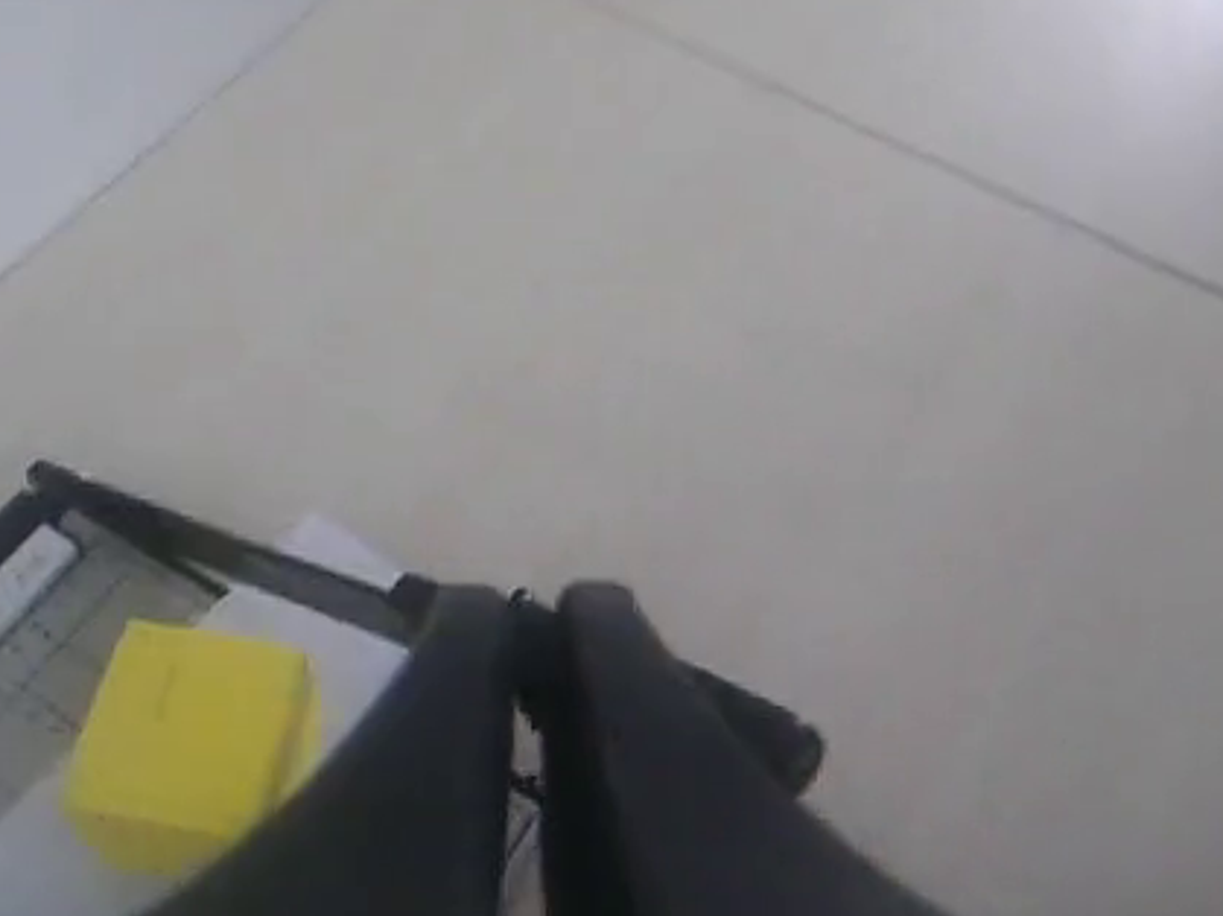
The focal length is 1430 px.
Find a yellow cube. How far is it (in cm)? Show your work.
Position in the image: (199, 724)
Edges: (169, 874), (208, 635)
Size in pixels = sqrt((208 - 169)**2 + (874 - 635)**2) = 242 px
Physical size ~ 7.7 cm
Distance from the camera = focal length * physical size / size in pixels = 1430 * 7.7 / 242 = 45.5 cm
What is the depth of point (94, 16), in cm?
62.6
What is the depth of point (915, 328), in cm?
66.0
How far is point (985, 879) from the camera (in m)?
0.514
